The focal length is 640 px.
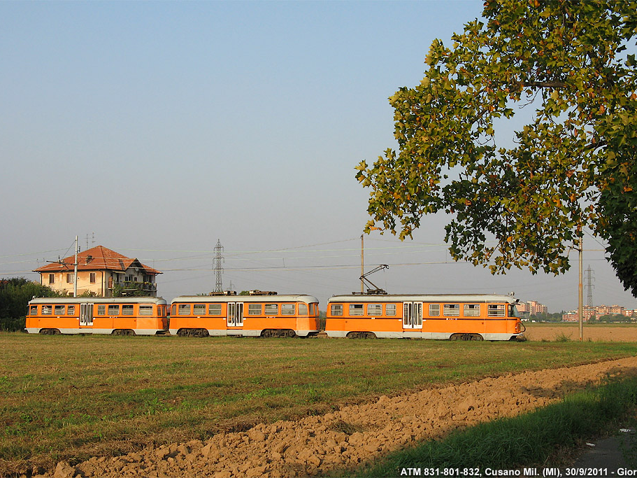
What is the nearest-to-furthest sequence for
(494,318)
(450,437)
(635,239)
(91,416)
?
1. (635,239)
2. (450,437)
3. (91,416)
4. (494,318)

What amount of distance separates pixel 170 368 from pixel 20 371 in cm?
432

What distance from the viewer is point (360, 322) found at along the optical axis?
129 ft

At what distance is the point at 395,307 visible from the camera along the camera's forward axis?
38.6 metres

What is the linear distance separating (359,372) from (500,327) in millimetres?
19582

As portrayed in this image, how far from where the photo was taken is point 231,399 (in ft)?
44.6

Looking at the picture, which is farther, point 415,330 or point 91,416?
point 415,330

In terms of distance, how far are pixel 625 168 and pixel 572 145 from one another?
2318 millimetres

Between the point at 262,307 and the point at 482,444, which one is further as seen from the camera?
the point at 262,307

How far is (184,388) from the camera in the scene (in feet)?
50.2

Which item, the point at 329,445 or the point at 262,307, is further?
the point at 262,307

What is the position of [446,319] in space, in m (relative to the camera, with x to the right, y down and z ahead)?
(7.53, 4.73, 37.40)

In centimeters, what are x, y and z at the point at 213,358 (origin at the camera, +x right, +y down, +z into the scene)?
(-387, 442, 2360)

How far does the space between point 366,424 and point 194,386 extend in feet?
19.3

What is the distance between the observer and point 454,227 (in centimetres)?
1064

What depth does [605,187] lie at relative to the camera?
9.09 metres

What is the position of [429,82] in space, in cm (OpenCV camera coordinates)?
(178, -250, 1016)

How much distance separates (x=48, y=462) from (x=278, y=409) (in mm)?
4870

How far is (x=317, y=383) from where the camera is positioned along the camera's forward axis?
650 inches

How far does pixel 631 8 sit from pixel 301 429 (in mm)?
8322

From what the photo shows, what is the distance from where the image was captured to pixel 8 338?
40399mm

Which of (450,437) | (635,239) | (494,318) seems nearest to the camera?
(635,239)

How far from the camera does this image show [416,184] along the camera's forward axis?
32.6 ft
